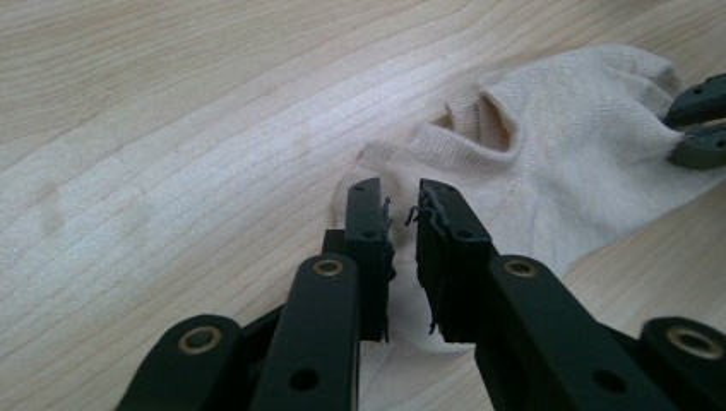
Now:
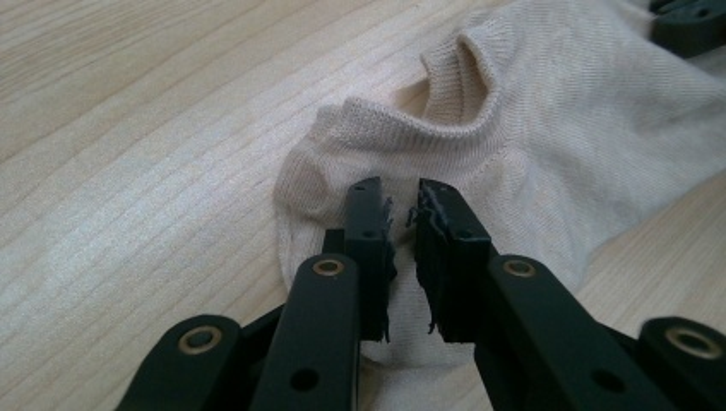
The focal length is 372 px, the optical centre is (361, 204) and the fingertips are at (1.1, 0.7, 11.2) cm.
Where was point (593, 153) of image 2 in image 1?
[581, 184]
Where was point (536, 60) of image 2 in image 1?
[540, 111]
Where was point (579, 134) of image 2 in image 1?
[572, 168]
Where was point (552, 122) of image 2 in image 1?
[553, 158]
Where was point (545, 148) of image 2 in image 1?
[545, 178]
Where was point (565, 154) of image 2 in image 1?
[560, 184]
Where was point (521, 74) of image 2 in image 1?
[528, 122]
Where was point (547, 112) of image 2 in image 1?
[549, 150]
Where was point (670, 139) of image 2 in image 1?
[647, 173]
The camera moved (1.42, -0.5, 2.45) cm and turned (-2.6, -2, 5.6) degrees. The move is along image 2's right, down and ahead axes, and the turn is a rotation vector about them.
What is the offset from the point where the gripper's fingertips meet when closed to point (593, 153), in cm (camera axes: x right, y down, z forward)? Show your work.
Match in image 1: (581, 184)
Lens distortion: small
Without the rotation = (581, 184) rotated by (2.6, 2, -5.6) degrees = (596, 144)
Disparity in y = 144 - 153 = -9 px, too small to triangulate
Estimated depth ≈ 11.5 cm
Right of the camera = (x - centre x) · depth / focal length = (593 - 361) · 11.5 / 372 = 7.2 cm
Down from the camera = (y - centre y) · depth / focal length = (153 - 204) · 11.5 / 372 = -1.6 cm
Offset = (right, down, depth) - fingertips = (7.2, -1.6, 11.5) - (1.1, 0.7, 11.2) = (6.1, -2.3, 0.3) cm
Between the fingers? no
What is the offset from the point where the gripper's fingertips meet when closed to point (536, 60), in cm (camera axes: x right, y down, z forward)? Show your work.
Match in image 1: (540, 111)
Lens distortion: small
Without the rotation = (540, 111) rotated by (2.6, 2, -5.6) degrees = (548, 73)
Disparity in y = 73 - 60 = 13 px
Pixels from centre = 73 - 204 = -131 px
Depth = (focal length · move down - pixels from centre · move ahead) / disparity = (372 · (-0.5) - (-131) · 2.45) / 13 = (-186 - (-320.95)) / 13 = 134.95 / 13 = 10.4 cm
Right of the camera = (x - centre x) · depth / focal length = (536 - 361) · 10.4 / 372 = 4.9 cm
Down from the camera = (y - centre y) · depth / focal length = (60 - 204) · 10.4 / 372 = -4.0 cm
Offset = (right, down, depth) - fingertips = (4.9, -4.0, 10.4) - (1.1, 0.7, 11.2) = (3.8, -4.7, -0.8) cm
Between the fingers? no
